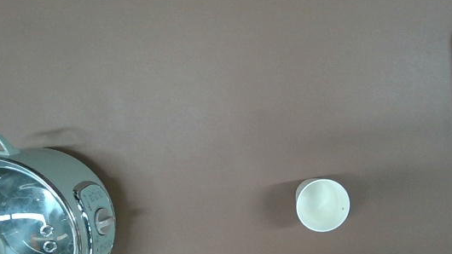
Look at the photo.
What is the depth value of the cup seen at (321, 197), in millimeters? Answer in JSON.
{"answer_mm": 528}
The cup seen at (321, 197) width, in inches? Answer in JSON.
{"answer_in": 3.1}
